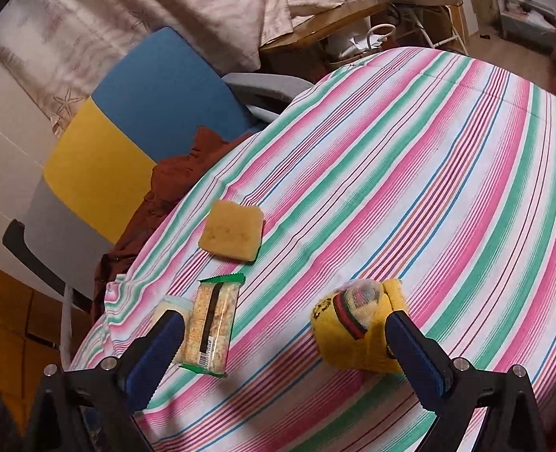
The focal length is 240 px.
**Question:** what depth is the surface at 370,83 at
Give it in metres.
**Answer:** 0.314 metres

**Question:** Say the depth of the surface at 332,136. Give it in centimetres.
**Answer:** 28.9 centimetres

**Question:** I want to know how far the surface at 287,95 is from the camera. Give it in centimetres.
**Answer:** 45.6 centimetres

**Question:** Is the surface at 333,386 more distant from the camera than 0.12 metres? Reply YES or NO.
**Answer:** YES

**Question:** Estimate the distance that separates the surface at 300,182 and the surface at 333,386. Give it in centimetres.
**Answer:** 21.3 centimetres

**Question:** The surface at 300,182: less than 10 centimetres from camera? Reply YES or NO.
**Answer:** NO

